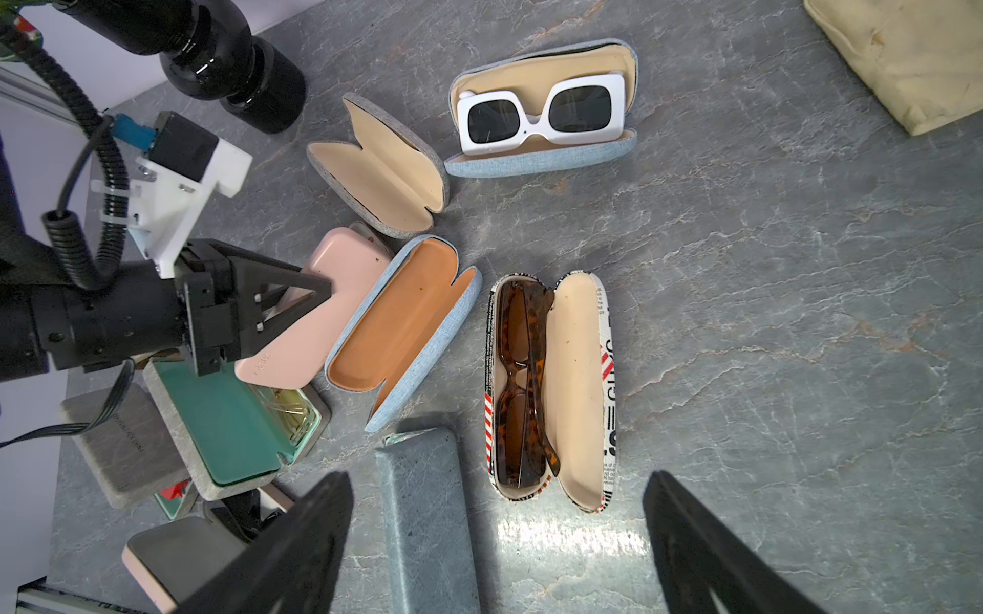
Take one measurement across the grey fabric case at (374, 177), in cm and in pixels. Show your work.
Real size ≈ 8.7 cm
Edges: (350, 207), (412, 131)
Size in pixels = √((412 - 350)² + (207 - 131)²) = 98 px
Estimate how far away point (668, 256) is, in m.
0.275
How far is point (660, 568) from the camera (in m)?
0.083
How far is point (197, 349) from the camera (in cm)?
20.9
